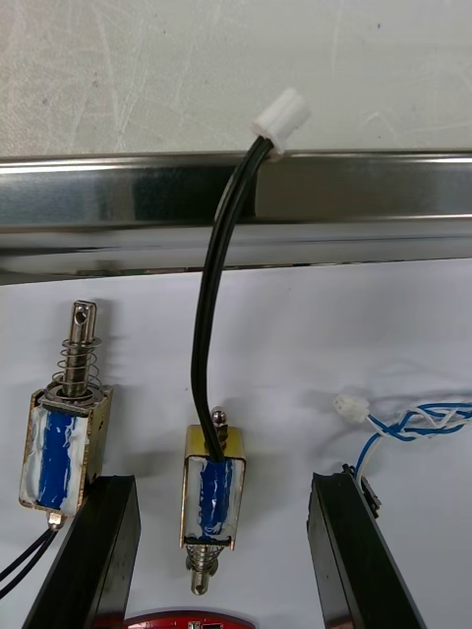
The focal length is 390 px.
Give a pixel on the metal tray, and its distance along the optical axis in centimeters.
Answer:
[118, 202], 6.4 centimeters

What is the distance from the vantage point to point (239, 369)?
106mm

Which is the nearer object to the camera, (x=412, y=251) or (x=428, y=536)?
(x=412, y=251)

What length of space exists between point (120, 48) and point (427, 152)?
0.226 feet

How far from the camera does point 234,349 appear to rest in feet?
0.341

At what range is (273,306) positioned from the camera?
102mm

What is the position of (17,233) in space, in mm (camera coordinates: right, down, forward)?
(-35, -12, 64)

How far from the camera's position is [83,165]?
0.062 metres

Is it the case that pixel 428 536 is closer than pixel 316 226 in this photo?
No

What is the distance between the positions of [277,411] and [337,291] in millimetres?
38

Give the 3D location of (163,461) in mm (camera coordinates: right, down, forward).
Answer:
(-18, 45, 111)

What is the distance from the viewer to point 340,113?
0.307 ft

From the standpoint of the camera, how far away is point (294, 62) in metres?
0.090

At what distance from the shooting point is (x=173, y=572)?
0.121 meters

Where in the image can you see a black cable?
(209, 314)

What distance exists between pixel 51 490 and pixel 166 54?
0.342ft

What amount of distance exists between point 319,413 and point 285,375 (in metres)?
0.016

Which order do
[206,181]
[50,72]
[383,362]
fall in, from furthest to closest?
[383,362] > [50,72] > [206,181]

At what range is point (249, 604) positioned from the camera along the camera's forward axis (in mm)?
128
